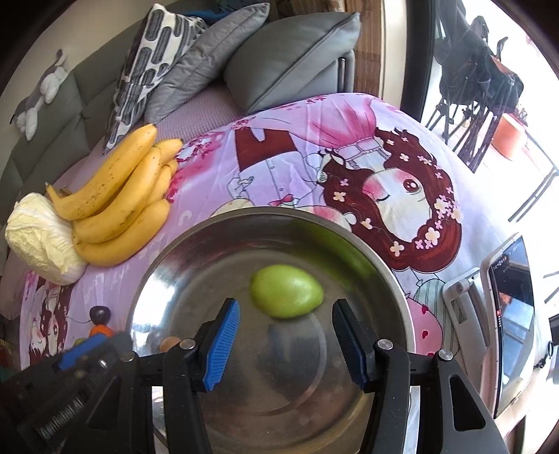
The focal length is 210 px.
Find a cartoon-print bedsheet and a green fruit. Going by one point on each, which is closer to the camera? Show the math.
Cartoon-print bedsheet: at (315, 125), depth ≈ 28.3 cm
Green fruit: at (285, 294), depth ≈ 14.9 cm
Depths: 14.9 < 28.3
Closer: green fruit
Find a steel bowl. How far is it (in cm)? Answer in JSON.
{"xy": [209, 244], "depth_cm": 19.2}
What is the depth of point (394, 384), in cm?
5.2
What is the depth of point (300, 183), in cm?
23.0
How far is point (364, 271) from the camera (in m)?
0.154
